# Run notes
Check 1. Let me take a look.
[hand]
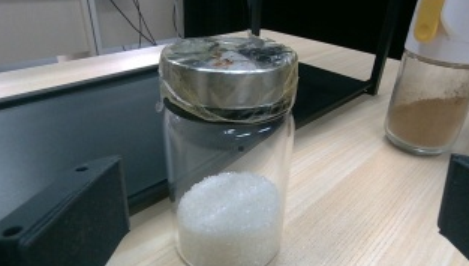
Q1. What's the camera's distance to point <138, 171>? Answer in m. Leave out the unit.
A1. 0.236

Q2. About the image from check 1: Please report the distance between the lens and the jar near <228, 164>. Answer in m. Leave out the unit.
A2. 0.134

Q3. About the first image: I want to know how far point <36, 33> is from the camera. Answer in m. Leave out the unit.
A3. 1.457

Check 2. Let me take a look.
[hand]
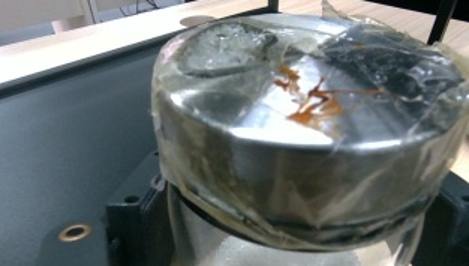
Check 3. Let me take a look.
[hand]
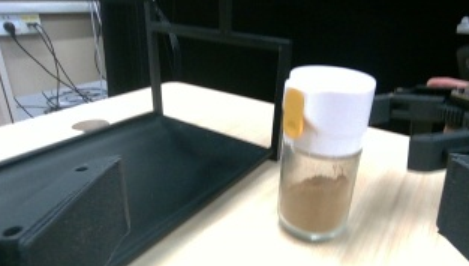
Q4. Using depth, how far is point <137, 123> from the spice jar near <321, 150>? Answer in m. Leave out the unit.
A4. 0.282

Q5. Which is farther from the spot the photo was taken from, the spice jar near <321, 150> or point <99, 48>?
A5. point <99, 48>

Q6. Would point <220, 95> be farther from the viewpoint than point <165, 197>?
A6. yes

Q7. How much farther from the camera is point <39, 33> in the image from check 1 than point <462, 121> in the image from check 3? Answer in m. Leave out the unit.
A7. 1.234

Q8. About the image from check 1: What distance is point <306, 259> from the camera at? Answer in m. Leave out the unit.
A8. 0.177

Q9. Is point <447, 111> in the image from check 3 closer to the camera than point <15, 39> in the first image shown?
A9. yes

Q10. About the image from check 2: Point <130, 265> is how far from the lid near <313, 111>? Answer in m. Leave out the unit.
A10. 0.056

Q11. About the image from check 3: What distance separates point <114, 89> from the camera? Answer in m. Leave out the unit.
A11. 1.581

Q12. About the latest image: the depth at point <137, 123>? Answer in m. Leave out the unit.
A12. 0.425

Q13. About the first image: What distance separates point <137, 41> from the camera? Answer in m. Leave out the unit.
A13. 1.795

